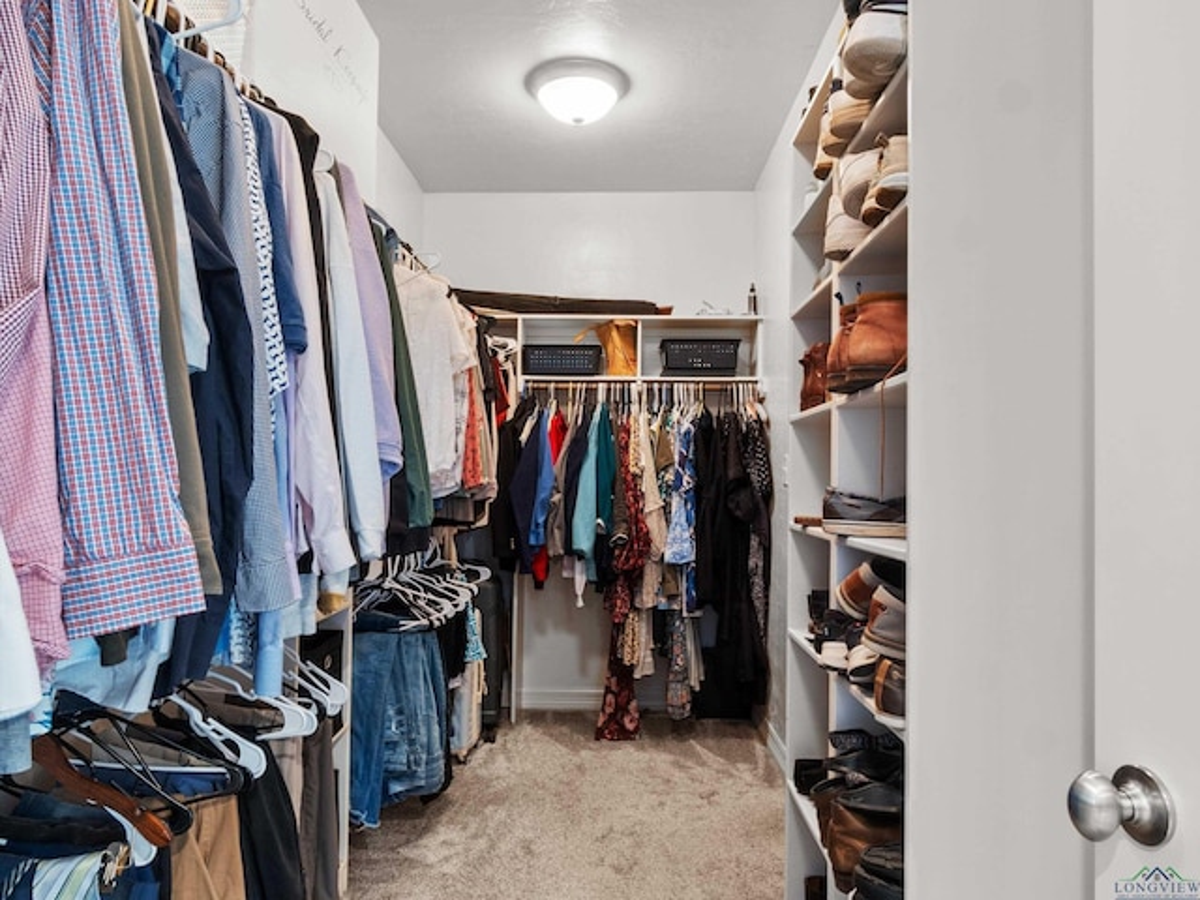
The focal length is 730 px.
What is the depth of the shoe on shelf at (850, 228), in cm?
159.8
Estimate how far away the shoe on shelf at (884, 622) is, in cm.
132.5
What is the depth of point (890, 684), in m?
1.256
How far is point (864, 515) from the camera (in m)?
1.502
